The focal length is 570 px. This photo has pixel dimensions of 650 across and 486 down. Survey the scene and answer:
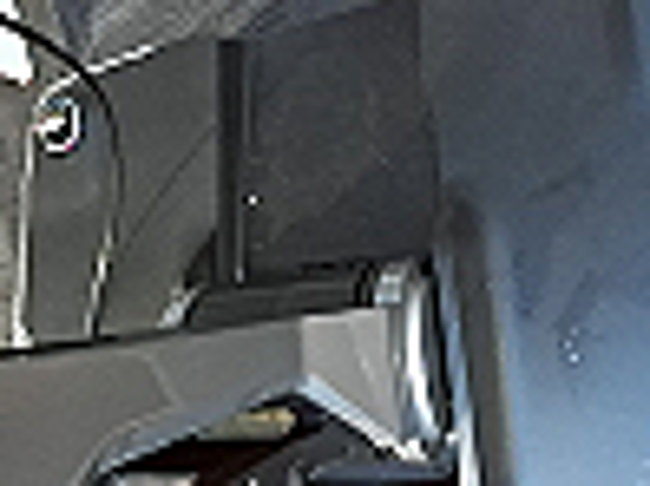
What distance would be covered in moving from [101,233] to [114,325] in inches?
3.46

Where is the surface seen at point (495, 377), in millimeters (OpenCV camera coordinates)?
(110, 87, 364)

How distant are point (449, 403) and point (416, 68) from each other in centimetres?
26.9

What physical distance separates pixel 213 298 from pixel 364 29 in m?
0.275

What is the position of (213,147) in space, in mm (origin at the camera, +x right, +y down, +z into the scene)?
(-97, -83, 507)

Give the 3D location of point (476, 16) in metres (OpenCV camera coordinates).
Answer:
(0.115, -0.171, 0.427)

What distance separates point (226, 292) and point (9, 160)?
0.744 meters

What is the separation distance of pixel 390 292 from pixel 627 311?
0.148 metres

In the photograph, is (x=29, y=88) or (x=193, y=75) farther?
(x=29, y=88)

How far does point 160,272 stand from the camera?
50.1 cm

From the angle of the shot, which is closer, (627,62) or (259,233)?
(627,62)

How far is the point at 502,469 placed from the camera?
355 millimetres

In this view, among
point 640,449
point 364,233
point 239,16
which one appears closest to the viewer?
point 640,449

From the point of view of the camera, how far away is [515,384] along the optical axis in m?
0.360

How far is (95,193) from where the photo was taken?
54.8cm

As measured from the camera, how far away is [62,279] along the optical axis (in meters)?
0.546

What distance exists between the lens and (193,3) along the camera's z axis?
33.11 inches

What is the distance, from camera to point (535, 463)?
0.348m

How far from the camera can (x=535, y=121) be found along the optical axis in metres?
0.396

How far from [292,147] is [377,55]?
0.354 ft

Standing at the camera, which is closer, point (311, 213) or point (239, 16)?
point (311, 213)

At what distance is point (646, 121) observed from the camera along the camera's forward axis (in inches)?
14.45

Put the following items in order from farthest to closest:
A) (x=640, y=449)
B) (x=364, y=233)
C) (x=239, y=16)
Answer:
(x=239, y=16) → (x=364, y=233) → (x=640, y=449)
